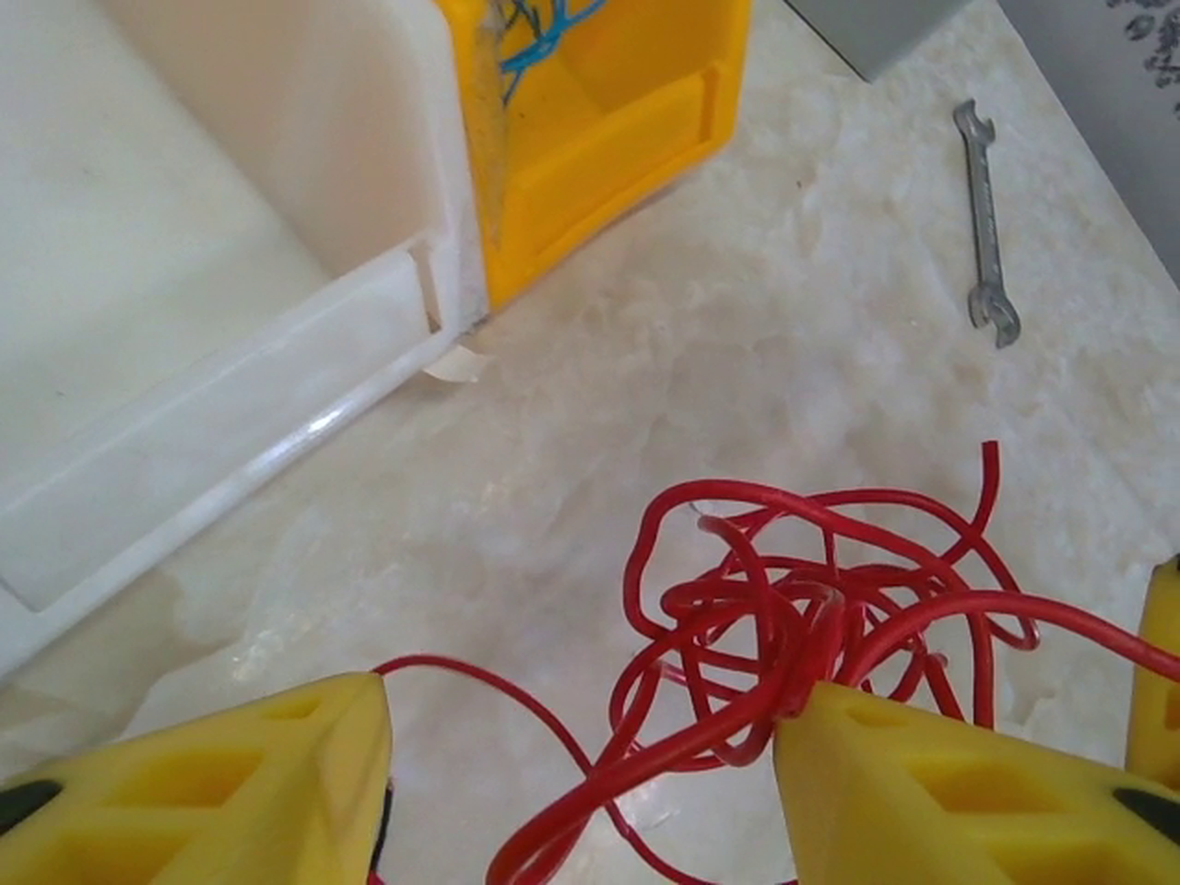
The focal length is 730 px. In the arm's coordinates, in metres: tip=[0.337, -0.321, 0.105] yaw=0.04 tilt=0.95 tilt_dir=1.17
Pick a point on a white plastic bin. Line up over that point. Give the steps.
White plastic bin: pixel (240, 238)
Spot straight below the gripper: (388, 720)
Offset right in the picture ≈ -0.050 m
Offset up in the picture ≈ 0.109 m
Picture right, in the arm's axes = (cos(yaw), sin(yaw)) = (cos(0.04), sin(0.04)) = (0.999, 0.040)
Picture up, in the arm's axes = (-sin(yaw), cos(yaw)) = (-0.040, 0.999)
Move = offset right × picture right + offset up × picture up = -0.050 × (0.999, 0.040) + 0.109 × (-0.040, 0.999) = (-0.054, 0.107) m
New position = tip + move = (0.337, -0.321) + (-0.054, 0.107) = (0.283, -0.214) m
Distance to move = √((-0.054)² + 0.107²) = 0.120 m
Lined up to begin with (within 0.02 m)? 0.120 ≥ 0.02, so no
